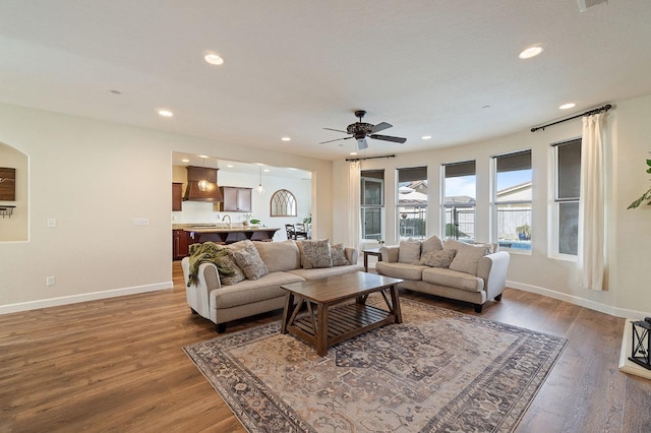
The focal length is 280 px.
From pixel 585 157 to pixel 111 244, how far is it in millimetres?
7237

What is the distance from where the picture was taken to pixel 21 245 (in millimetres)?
3916

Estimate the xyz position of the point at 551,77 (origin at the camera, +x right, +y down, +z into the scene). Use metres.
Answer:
(2.41, -1.48, 3.04)

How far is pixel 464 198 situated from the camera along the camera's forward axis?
20.1 ft

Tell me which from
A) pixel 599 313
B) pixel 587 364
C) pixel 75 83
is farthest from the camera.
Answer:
pixel 599 313

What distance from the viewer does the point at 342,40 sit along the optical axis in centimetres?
239

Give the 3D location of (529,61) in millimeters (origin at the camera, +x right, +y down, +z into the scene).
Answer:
(1951, -1484, 2725)

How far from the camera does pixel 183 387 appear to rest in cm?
220

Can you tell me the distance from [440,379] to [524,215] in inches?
167

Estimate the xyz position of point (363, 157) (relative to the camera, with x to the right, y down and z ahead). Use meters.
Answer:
(0.98, -1.53, 7.32)

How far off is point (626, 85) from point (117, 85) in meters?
5.83

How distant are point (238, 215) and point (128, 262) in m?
5.46

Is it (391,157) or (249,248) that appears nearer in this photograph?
(249,248)

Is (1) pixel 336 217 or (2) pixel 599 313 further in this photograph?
(1) pixel 336 217

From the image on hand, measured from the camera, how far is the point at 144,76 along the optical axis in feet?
9.92

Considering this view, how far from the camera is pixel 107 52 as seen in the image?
8.41ft

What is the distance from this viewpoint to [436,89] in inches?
132

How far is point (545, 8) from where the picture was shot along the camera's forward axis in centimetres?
201

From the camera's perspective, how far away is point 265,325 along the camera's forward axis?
3414 millimetres

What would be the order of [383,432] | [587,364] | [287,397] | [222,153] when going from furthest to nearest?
[222,153]
[587,364]
[287,397]
[383,432]

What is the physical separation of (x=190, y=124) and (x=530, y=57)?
14.9ft

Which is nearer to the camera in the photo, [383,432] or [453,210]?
[383,432]

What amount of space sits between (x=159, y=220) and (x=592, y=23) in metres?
5.90
